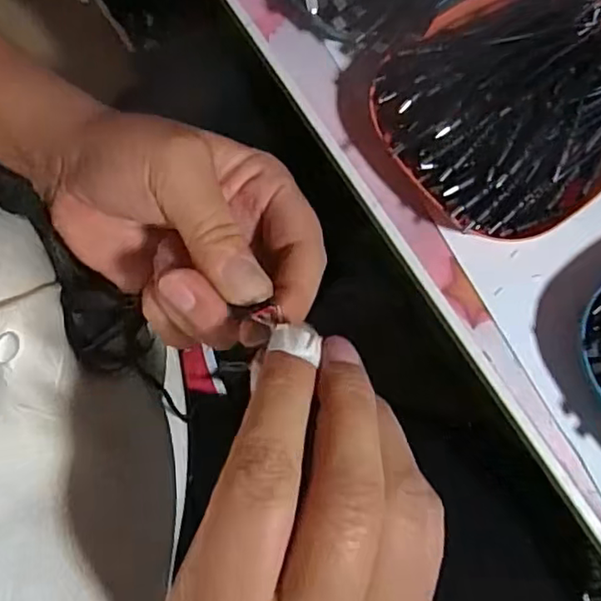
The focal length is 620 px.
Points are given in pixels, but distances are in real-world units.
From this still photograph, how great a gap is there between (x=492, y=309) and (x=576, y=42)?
0.154 m

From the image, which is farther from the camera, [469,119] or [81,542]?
[469,119]

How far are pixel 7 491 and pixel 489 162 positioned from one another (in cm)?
26.7

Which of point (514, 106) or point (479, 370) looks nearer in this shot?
point (514, 106)

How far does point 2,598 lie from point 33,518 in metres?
0.025

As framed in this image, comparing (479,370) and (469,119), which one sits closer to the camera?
(469,119)

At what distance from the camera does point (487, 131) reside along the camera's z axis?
1.057 feet

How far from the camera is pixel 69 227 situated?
24.4cm

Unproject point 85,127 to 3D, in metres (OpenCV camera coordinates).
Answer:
(-0.083, -0.067, 0.231)

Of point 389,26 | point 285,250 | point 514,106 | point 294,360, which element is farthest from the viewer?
point 389,26

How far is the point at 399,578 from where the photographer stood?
182 mm

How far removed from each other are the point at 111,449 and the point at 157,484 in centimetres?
4.5

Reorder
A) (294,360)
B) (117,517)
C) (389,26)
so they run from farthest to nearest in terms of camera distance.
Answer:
1. (389,26)
2. (117,517)
3. (294,360)

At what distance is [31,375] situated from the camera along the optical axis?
234 millimetres

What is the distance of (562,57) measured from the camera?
32.3cm

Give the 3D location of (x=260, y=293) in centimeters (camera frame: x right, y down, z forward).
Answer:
(-1.3, -0.3, 21.0)

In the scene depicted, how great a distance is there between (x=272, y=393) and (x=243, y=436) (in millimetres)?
14

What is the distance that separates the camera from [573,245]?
0.373 meters

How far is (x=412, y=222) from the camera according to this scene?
374mm

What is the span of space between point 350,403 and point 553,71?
24.1 centimetres

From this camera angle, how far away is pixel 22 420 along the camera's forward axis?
0.750 ft

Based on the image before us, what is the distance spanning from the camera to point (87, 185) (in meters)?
0.235

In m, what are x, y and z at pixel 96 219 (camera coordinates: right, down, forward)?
(-0.080, -0.032, 0.240)
